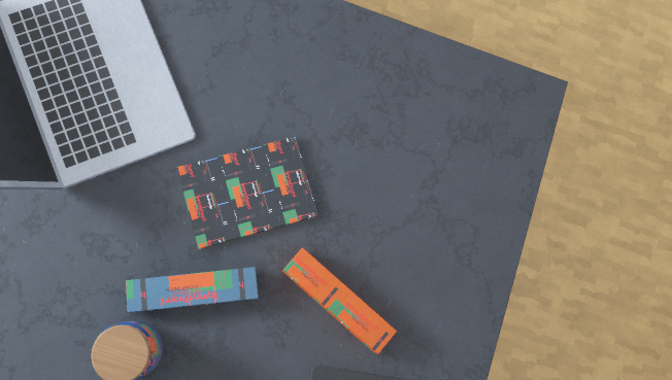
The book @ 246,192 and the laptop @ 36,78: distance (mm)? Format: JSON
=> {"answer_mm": 367}
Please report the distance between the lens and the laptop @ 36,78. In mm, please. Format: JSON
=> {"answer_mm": 937}
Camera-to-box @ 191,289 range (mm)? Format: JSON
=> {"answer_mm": 886}
